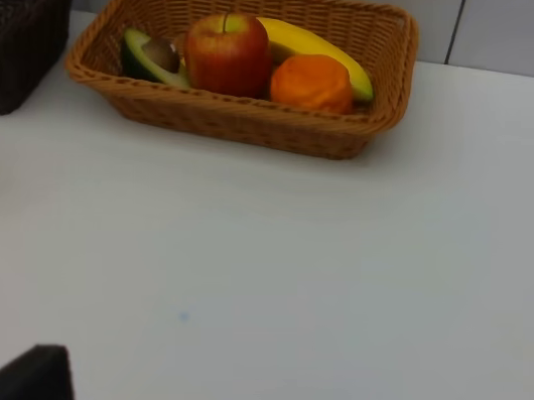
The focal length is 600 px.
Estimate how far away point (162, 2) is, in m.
0.629
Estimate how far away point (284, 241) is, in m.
0.487
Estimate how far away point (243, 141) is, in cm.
55.9
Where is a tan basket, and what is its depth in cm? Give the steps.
Position in the image: (248, 125)
Opposite edges: (81, 35), (410, 90)
Size in pixels = √((410 - 81)² + (90 - 35)²) = 334 px
Physical size ≈ 29.2 cm
Distance from the camera = focal length · physical size / size in pixels = 600 · 29.2 / 334 = 52.5 cm
